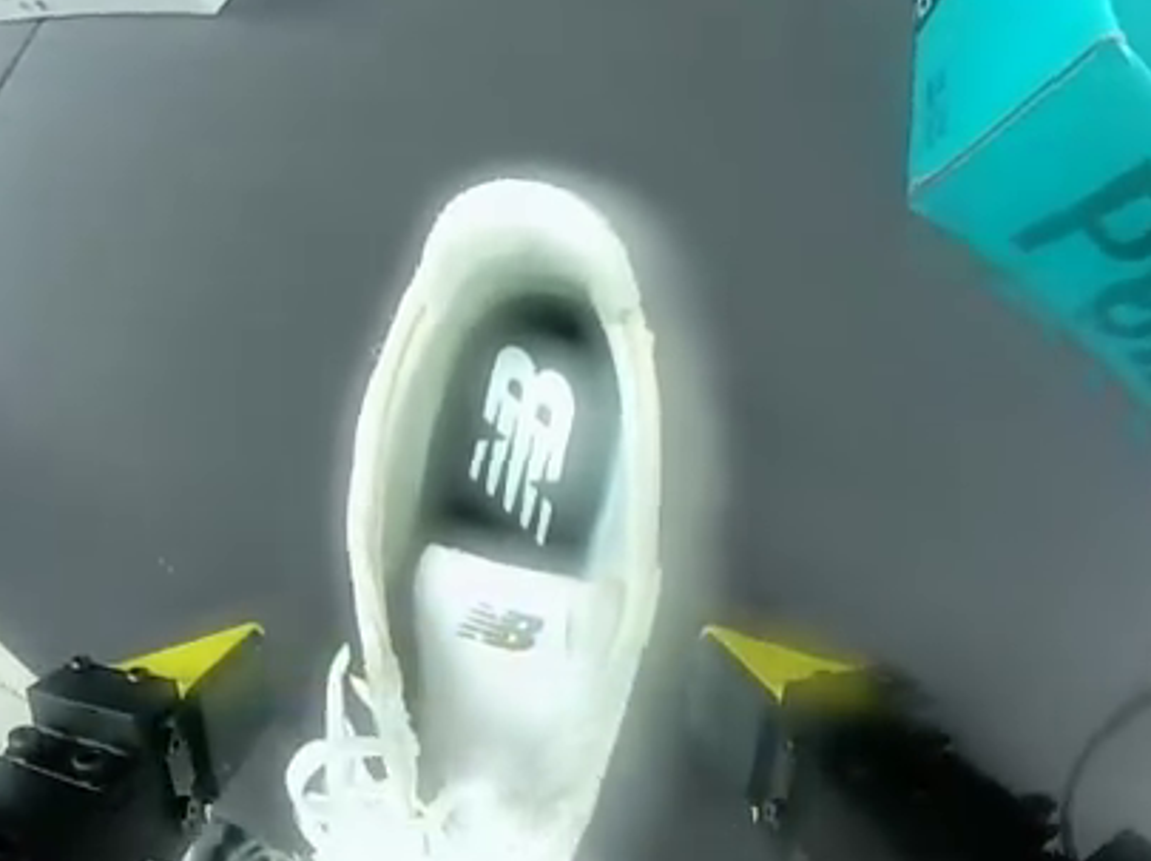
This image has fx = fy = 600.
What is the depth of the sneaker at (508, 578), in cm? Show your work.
True size ≈ 7.6 cm
Endpoints: (347, 546), (654, 607)
Apparent size = √((654 − 347)² + (607 − 546)²) = 313 px
Distance = focal length × true size / apparent size = 600 × 7.6 / 313 = 14.6 cm
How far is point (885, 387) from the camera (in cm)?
22.2
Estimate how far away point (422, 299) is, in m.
0.15
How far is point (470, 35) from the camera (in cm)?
24.6
